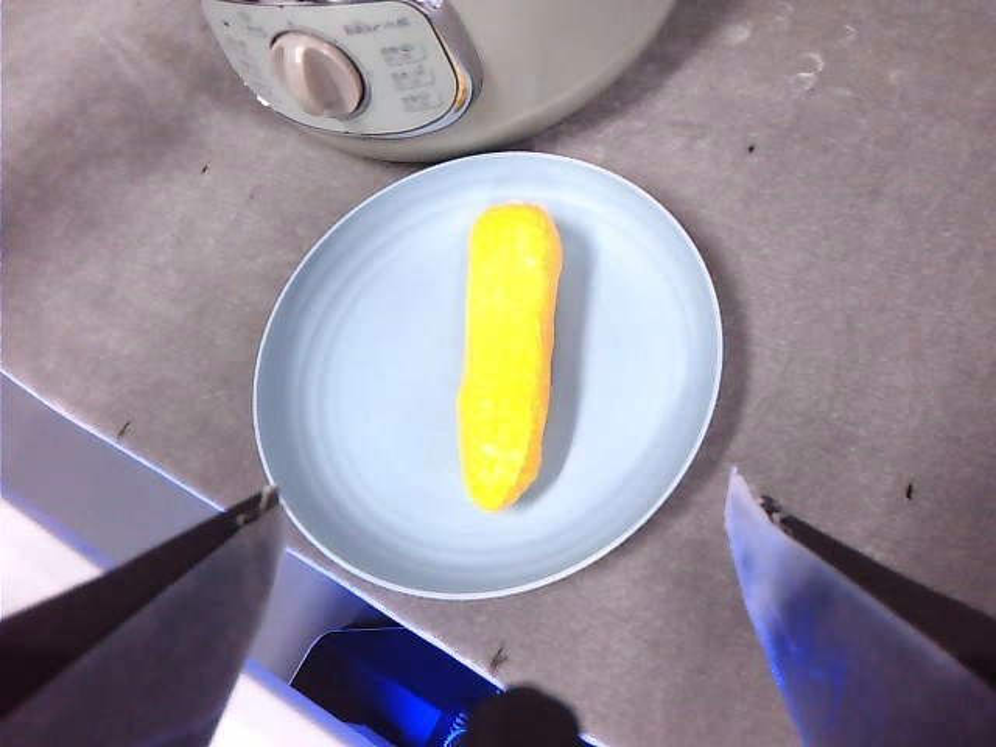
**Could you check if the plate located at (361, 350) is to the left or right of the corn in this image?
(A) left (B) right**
(A)

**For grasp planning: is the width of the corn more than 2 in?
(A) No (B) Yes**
(A)

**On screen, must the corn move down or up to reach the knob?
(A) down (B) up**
(B)

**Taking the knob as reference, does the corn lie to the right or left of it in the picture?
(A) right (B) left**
(A)

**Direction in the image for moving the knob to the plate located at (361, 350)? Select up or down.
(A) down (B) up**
(A)

